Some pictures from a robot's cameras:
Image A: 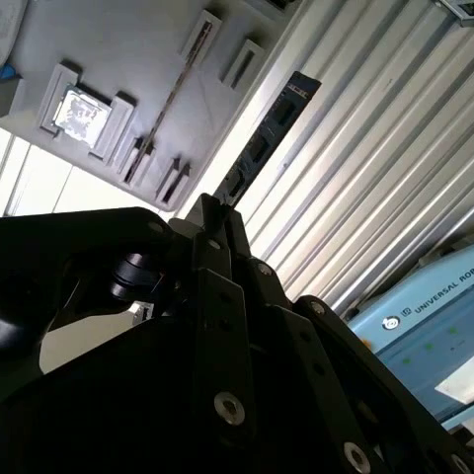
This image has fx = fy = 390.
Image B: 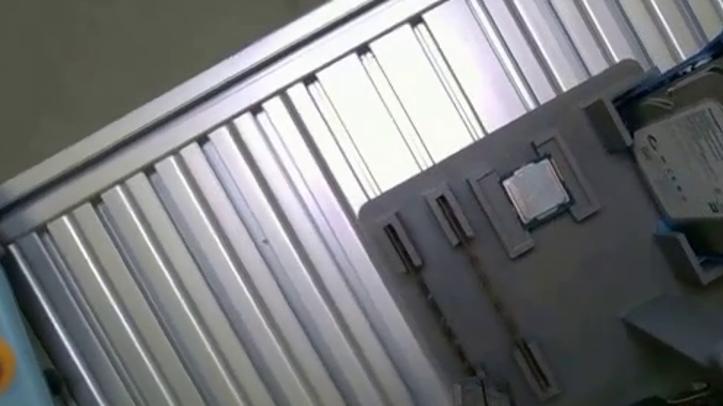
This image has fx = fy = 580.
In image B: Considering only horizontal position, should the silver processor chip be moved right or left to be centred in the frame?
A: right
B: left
B: left
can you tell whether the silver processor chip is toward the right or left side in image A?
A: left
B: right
A: left
